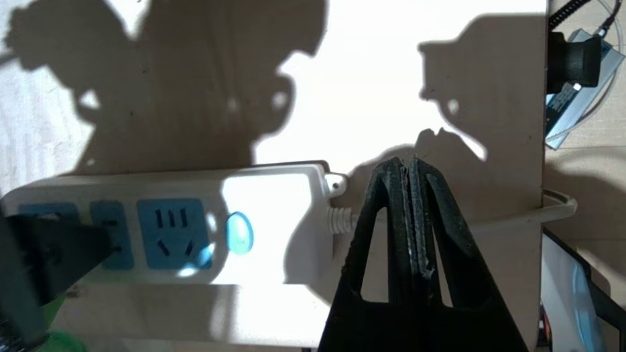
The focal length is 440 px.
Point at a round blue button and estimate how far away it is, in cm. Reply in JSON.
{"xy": [238, 226], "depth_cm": 20.5}
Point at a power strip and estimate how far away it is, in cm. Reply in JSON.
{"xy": [208, 226], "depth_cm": 20.7}
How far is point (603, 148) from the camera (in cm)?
93.3
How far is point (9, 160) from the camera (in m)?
0.279
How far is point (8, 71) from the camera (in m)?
0.260
